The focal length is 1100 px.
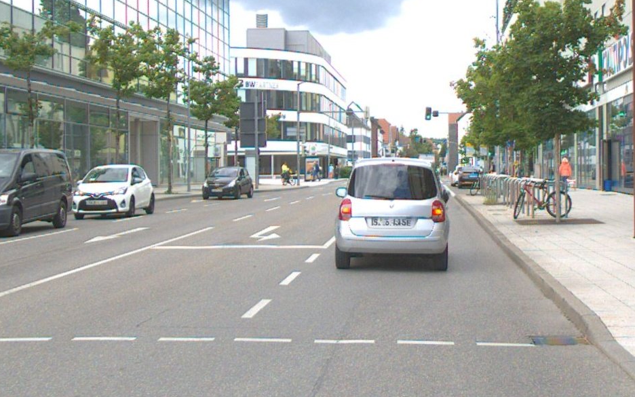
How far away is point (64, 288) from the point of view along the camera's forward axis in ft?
43.8

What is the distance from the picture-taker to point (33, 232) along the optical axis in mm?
24158

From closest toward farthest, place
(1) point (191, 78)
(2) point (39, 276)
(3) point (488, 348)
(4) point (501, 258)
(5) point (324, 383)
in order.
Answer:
(5) point (324, 383) → (3) point (488, 348) → (2) point (39, 276) → (4) point (501, 258) → (1) point (191, 78)

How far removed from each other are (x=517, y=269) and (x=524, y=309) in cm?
432

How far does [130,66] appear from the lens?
152 ft

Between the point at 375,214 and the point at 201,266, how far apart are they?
104 inches

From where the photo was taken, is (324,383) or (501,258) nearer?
(324,383)

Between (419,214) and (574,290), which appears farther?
(419,214)

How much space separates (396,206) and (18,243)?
882cm

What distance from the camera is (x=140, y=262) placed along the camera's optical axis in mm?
16426

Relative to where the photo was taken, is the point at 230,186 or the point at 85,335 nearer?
the point at 85,335

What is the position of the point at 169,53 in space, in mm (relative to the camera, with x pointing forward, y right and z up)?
(54942, -7375, 6858)

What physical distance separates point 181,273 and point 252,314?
4.07 m

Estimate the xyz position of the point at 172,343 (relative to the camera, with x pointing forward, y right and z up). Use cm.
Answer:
(919, -120, -114)

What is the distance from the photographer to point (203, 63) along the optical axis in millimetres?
65336

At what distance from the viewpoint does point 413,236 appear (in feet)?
49.2

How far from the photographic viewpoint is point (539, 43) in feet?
82.9

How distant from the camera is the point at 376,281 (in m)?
13.9

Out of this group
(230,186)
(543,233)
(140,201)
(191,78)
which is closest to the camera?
(543,233)

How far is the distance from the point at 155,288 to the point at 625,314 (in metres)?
5.76

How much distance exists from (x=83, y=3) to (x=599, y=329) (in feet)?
153

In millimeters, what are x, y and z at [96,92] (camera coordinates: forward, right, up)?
(51887, -10331, 4728)

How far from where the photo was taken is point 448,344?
924 centimetres
